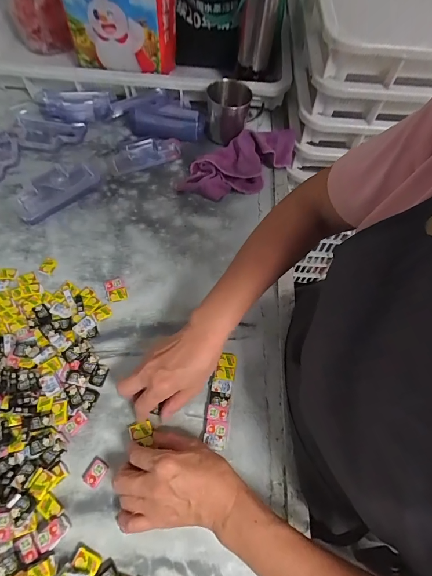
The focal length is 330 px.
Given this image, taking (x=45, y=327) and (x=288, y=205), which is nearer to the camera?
(x=288, y=205)

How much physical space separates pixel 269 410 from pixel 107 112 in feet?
1.994

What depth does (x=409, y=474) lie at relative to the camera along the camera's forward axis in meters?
0.213

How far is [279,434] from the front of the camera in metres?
0.411

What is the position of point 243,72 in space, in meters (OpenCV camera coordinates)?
(0.051, -0.403, 0.611)

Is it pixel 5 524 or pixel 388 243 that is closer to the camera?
pixel 388 243

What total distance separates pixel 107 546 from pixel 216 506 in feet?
0.454

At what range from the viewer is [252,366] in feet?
1.458

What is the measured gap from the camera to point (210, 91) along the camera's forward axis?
60.4cm

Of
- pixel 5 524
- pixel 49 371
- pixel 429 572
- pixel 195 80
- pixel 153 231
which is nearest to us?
pixel 429 572

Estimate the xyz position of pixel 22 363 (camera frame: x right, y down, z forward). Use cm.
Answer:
(-24.7, 9.6, 41.6)

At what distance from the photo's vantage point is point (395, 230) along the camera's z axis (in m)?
0.259

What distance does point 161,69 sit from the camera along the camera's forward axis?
62.0cm

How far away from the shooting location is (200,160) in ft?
1.941

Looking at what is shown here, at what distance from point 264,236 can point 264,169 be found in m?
0.263

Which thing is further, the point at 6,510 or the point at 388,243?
the point at 6,510

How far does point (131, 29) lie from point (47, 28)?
1.083 feet

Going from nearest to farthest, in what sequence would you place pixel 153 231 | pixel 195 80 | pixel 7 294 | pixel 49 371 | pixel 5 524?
pixel 5 524 → pixel 49 371 → pixel 7 294 → pixel 153 231 → pixel 195 80

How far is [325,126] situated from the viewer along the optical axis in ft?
1.848

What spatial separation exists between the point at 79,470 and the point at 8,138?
0.607 m

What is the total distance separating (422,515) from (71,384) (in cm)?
37.5

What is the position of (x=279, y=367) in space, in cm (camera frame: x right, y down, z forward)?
(8.7, 10.9, 44.8)

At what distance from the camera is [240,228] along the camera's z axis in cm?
54.7
